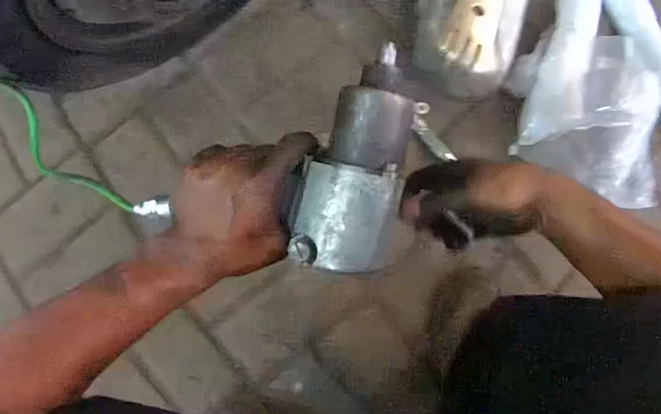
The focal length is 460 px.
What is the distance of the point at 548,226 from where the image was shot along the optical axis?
0.370 m

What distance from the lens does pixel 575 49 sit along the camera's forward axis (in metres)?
0.666

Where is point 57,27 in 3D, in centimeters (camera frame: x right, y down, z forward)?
(-26.6, -17.0, 36.8)

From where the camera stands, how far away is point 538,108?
0.675m

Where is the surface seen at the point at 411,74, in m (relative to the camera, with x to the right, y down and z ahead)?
(0.128, -0.203, 0.689)

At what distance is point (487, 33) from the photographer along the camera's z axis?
2.120ft

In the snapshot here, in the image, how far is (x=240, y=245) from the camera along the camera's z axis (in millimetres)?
338

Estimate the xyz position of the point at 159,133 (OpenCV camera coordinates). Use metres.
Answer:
(-0.256, -0.107, 0.654)

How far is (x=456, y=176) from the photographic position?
1.357 feet

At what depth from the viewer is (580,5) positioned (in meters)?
0.682

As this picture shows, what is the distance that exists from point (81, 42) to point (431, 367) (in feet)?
1.996

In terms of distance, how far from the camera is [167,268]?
1.059ft

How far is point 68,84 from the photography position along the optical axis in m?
0.466
